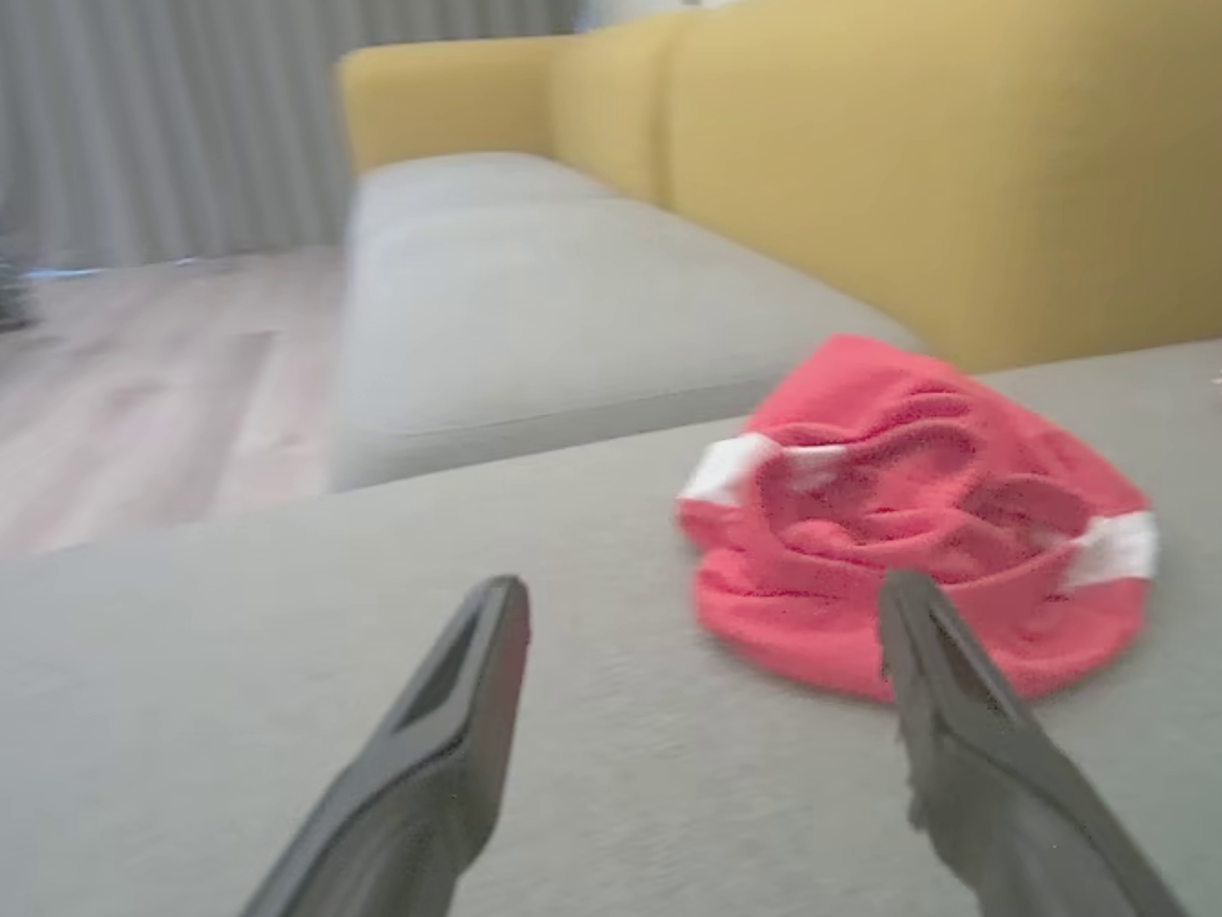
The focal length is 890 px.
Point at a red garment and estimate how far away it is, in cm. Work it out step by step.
Position in the image: (893, 470)
Edge pixels: (720, 442), (1110, 657)
Size in the image = sqrt((1110 - 720)^2 + (657 - 442)^2) = 445 px
True size: about 17.3 cm
Distance from the camera = focal length * true size / size in the image = 890 * 17.3 / 445 = 34.6 cm
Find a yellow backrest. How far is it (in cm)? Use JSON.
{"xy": [611, 64], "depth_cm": 196.4}
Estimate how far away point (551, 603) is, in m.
0.382
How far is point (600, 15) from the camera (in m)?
3.201
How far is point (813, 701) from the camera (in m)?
0.320
